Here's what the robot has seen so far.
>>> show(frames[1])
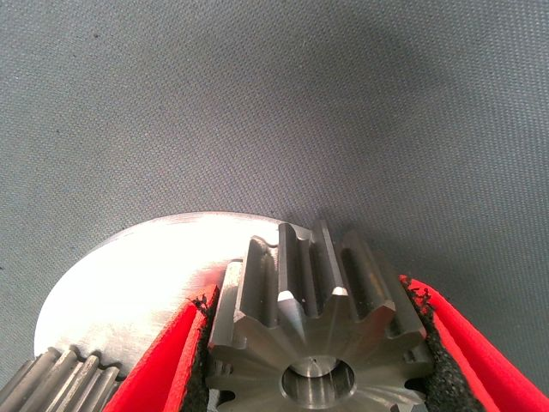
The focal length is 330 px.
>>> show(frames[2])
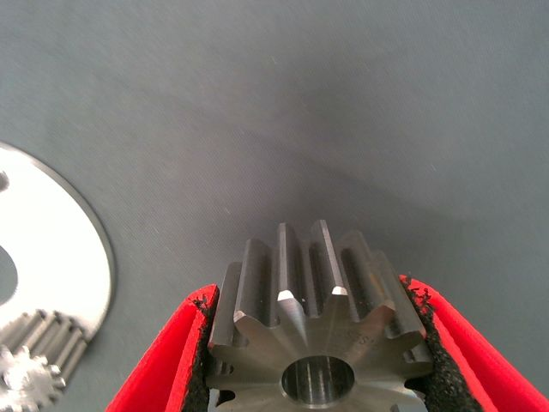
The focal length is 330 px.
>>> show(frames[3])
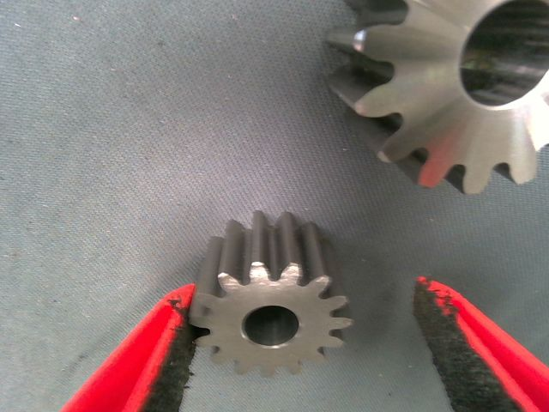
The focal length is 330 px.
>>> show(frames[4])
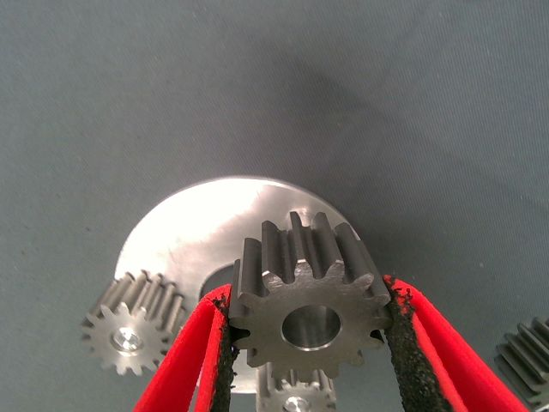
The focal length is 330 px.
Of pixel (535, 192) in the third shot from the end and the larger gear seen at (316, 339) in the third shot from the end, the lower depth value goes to the larger gear seen at (316, 339) in the third shot from the end.
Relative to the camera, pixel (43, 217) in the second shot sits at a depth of 15.8 centimeters.
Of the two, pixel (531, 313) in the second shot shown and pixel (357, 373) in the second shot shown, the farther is pixel (531, 313) in the second shot shown.
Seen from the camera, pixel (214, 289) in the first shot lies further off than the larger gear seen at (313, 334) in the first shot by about 2.8 centimeters.
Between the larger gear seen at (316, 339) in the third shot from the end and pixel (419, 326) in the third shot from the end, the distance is 2.2 centimeters.
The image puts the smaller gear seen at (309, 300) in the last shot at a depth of 7.8 centimeters.
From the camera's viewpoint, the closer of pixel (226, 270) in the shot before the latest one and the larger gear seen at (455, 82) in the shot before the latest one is the larger gear seen at (455, 82) in the shot before the latest one.
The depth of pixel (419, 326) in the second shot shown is 6.9 centimeters.
